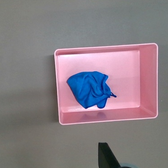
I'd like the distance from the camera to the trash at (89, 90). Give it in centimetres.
It's roughly 61.7 cm from the lens.
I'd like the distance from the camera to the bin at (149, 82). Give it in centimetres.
It's roughly 59.5 cm from the lens.
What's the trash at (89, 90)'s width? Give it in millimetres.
Close to 122 mm.
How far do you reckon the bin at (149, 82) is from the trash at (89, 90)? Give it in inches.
approx 8.0 in
